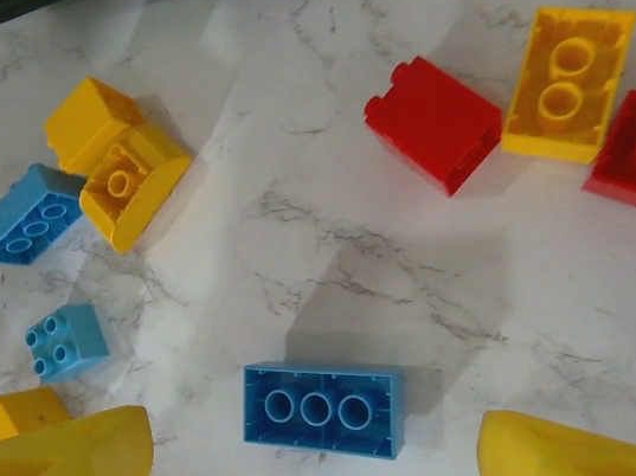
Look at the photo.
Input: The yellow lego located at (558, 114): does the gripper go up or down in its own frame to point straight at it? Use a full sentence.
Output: For pointing at the yellow lego located at (558, 114), the required vertical shift in gripper coordinates is up.
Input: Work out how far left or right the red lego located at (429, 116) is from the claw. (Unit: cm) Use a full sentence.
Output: Measured sideways from the fingers, the position of the red lego located at (429, 116) is 4.1 cm right.
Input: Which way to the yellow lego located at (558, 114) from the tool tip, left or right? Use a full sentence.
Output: In the photo, the yellow lego located at (558, 114) is found to the right of the gripper.
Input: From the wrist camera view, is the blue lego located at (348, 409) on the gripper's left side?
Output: Nope
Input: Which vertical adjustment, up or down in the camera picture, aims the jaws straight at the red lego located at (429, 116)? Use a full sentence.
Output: In the wrist camera image, pointing straight at the red lego located at (429, 116) requires the gripper to move up.
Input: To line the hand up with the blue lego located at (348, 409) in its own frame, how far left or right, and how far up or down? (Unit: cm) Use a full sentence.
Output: The in-plane displacement from the gripper axis to the blue lego located at (348, 409) amounts to 1.3 cm right and 6.0 cm down.
